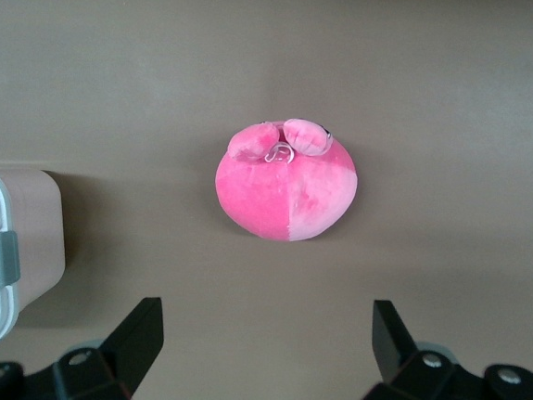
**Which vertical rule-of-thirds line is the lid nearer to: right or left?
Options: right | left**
left

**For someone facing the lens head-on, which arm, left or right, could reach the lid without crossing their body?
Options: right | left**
right

